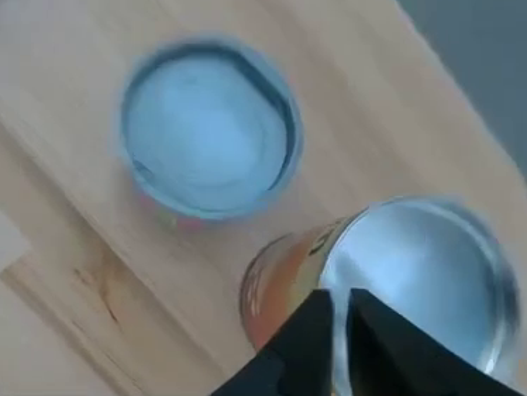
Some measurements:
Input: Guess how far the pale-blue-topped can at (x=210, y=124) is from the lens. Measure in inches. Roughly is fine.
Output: about 6 in
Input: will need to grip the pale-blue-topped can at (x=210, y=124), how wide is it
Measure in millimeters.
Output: about 60 mm
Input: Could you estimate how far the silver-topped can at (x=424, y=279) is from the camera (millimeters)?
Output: about 136 mm
